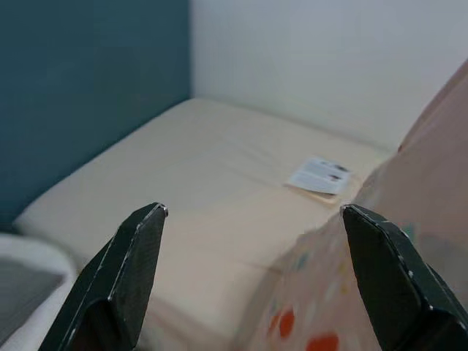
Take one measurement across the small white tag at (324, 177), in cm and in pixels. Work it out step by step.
Physical span ≈ 14.5 cm
Endpoints: (298, 169), (347, 184)
Span in pixels = √((347 - 298)² + (184 - 169)²) = 51 px
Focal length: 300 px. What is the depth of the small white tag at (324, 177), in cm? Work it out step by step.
Distance from the camera = focal length × physical span / span in pixels = 300 × 14.5 / 51 = 85.3 cm
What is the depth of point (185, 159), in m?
0.90
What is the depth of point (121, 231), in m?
0.08
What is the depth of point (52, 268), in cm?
53.8
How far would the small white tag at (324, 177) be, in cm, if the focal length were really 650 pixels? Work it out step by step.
Distance from the camera = focal length × physical span / span in pixels = 650 × 14.5 / 51 = 184.8 cm
